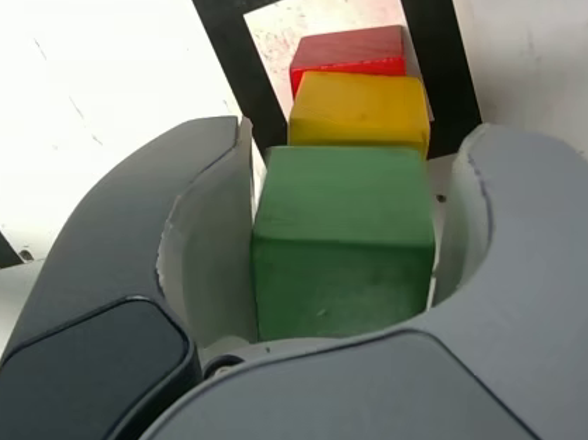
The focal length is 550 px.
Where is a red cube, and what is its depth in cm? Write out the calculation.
Location: (372, 49)
Endpoints: (290, 68), (402, 46)
Apparent span = √((402 - 290)² + (68 - 46)²) = 114 px
True span ≈ 4.1 cm
Depth = focal length × true span / apparent span = 550 × 4.1 / 114 = 19.8 cm
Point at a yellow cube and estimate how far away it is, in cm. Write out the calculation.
Location: (341, 108)
Endpoints: (294, 105), (428, 117)
Apparent span = √((428 - 294)² + (117 - 105)²) = 135 px
True span ≈ 4.0 cm
Depth = focal length × true span / apparent span = 550 × 4.0 / 135 = 16.3 cm
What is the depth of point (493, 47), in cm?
21.5
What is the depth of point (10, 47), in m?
0.258
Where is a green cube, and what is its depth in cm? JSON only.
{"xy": [372, 274], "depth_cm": 11.8}
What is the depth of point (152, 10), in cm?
23.5
